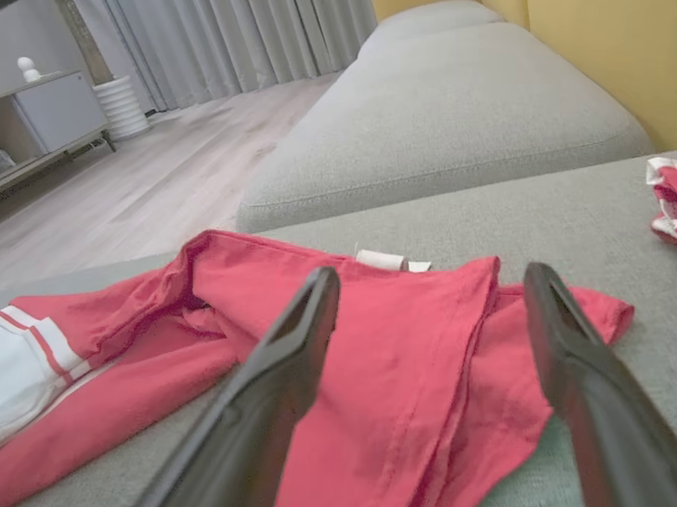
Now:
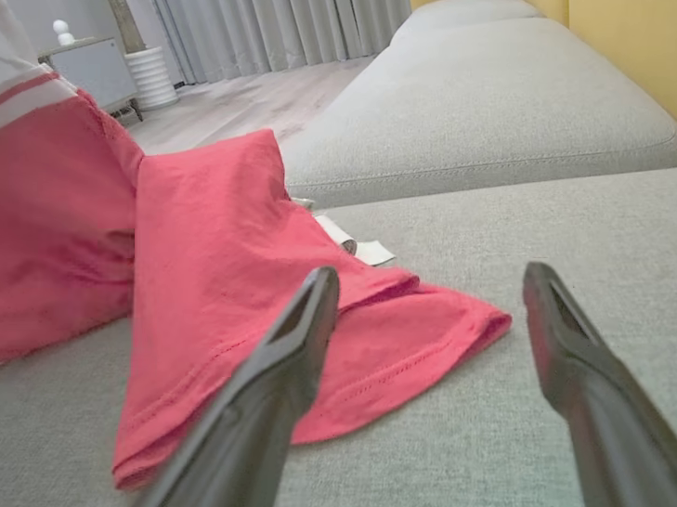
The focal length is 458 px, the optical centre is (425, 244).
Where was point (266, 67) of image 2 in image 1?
[237, 88]
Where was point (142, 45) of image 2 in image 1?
[110, 75]
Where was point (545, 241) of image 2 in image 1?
[501, 239]
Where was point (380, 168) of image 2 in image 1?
[349, 181]
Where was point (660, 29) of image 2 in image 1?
[611, 26]
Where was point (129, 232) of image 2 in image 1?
moved
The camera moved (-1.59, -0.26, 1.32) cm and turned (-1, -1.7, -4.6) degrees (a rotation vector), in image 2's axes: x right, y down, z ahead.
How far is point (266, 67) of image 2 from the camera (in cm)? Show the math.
Same point in image 1: (237, 88)
Lens distortion: small
With the camera's turn undone = (237, 88) rotated by (1, 1.7, 4.6) degrees = (265, 67)
Shift in x = 265 - 266 = -1 px, too small to triangulate
Estimated depth ≈ 361.0 cm
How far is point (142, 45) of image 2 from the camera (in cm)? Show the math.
Same point in image 1: (110, 75)
Lens distortion: small
With the camera's turn undone = (110, 75) rotated by (1, 1.7, 4.6) degrees = (142, 45)
Shift in x = 142 - 142 = 0 px, too small to triangulate
Estimated depth ≈ 298.0 cm
